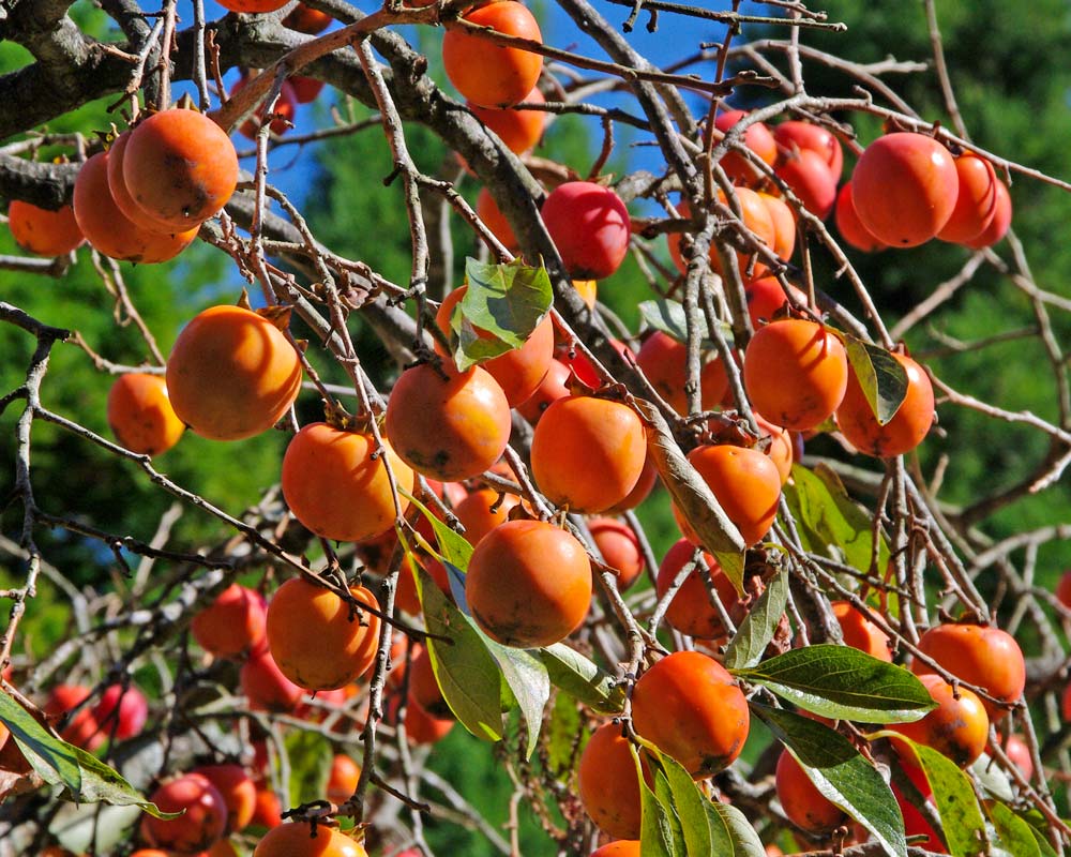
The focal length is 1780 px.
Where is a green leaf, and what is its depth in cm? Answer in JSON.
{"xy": [843, 683], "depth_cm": 91.5}
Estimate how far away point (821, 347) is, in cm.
104.7
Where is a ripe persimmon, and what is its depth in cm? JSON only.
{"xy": [231, 374], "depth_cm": 84.8}
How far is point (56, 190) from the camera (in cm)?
114.6
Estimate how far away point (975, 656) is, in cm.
115.1
